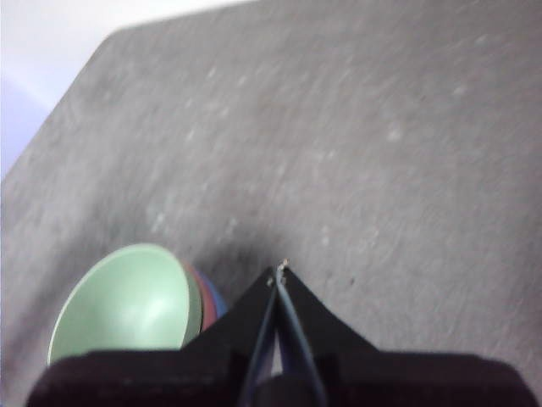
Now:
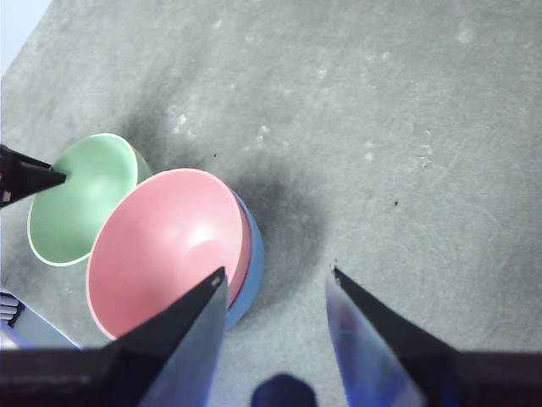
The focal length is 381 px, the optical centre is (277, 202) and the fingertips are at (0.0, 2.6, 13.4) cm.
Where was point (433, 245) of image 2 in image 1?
[388, 318]
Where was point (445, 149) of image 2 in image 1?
[389, 230]
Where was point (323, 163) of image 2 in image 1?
[287, 249]
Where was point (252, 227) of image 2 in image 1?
[218, 306]
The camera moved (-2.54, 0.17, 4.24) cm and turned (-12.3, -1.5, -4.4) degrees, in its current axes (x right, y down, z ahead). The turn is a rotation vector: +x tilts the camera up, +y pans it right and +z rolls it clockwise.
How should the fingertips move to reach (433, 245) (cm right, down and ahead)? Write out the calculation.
Match in image 1: (388, 318)
Lens distortion: small
Without the rotation = (388, 318) rotated by (12.3, 1.5, 4.4) degrees = (388, 242)
Disparity in x = 388 - 433 = -45 px
Pixels from centre = 388 - 277 = 111 px
Depth = (focal length * move right - pixels from centre * move ahead) / disparity = (381 * (-2.54) - 111 * 4.24) / (-45) = (-967.74 - 470.64) / (-45) = -1438.38 / (-45) = 32.0 cm
Right of the camera = (x - centre x) * depth / focal length = (433 - 277) * 32.0 / 381 = 13.1 cm
Down from the camera = (y - centre y) * depth / focal length = (245 - 202) * 32.0 / 381 = 3.6 cm
From the fingertips = (right, down, depth) - fingertips = (13.1, 3.6, 32.0) - (0.0, 2.6, 13.4) = (13.1, 1.0, 18.6) cm
Is that point where the fingertips would close? no
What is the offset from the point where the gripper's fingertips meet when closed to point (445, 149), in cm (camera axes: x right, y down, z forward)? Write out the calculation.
Match in image 1: (389, 230)
Lens distortion: small
Without the rotation = (389, 230) rotated by (12.3, 1.5, 4.4) degrees = (401, 157)
Disparity in x = 401 - 445 = -44 px
Pixels from centre = 401 - 277 = 124 px
Depth = (focal length * move right - pixels from centre * move ahead) / disparity = (381 * (-2.54) - 124 * 4.24) / (-44) = (-967.74 - 525.76) / (-44) = -1493.5 / (-44) = 33.9 cm
Right of the camera = (x - centre x) * depth / focal length = (445 - 277) * 33.9 / 381 = 14.9 cm
Down from the camera = (y - centre y) * depth / focal length = (149 - 202) * 33.9 / 381 = -4.7 cm
From the fingertips = (right, down, depth) - fingertips = (14.9, -4.7, 33.9) - (0.0, 2.6, 13.4) = (14.9, -7.3, 20.5) cm
Is that point where the fingertips would close? no
